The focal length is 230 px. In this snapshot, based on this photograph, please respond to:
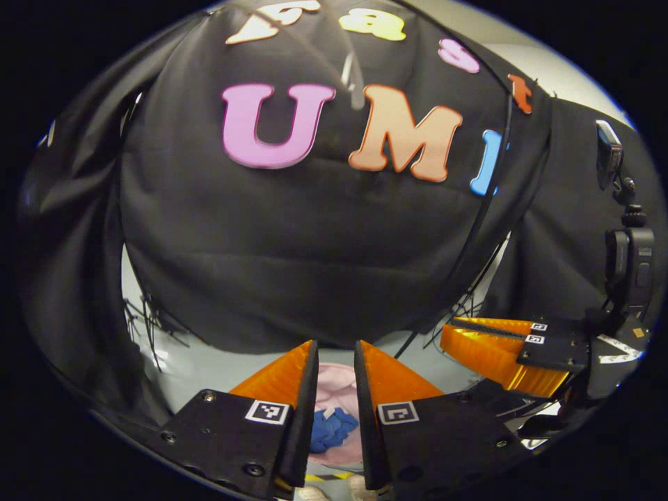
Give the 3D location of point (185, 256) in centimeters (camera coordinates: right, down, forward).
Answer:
(-48.3, 2.0, 60.7)

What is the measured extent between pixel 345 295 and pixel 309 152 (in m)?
0.554

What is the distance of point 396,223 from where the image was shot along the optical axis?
670mm

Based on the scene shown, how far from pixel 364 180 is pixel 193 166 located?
47.8 cm

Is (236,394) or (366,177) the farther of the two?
(366,177)

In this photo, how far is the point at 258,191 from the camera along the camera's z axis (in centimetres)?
55.2

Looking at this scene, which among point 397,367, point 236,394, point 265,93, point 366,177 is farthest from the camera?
point 366,177

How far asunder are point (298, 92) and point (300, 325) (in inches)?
35.39

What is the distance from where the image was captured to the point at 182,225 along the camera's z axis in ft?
1.827

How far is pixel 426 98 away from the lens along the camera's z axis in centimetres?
43.6

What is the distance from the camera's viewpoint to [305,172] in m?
0.545

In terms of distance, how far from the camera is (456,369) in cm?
92.3

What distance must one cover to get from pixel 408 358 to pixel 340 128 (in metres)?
1.172

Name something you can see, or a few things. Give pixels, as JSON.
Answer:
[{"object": "pink laundry hamper", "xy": [335, 381]}]

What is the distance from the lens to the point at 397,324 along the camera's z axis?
877 mm

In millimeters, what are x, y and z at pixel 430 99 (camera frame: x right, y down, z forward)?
(263, -477, 438)

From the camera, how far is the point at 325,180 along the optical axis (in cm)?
56.4

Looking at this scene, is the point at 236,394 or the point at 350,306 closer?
the point at 236,394
